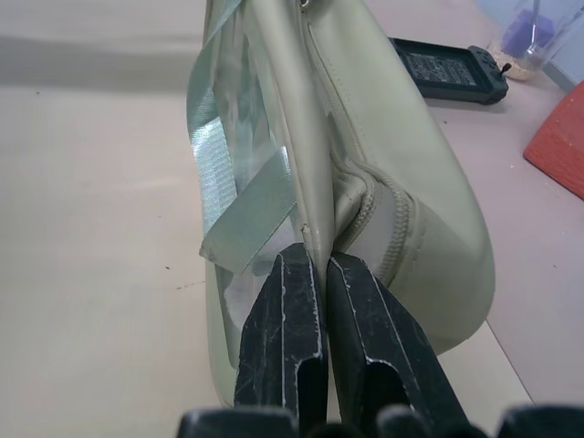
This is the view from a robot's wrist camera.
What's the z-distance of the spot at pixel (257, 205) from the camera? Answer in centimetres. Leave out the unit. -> 12
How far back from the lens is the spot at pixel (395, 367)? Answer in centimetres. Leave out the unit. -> 6
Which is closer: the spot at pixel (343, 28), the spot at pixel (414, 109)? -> spot at pixel (414, 109)
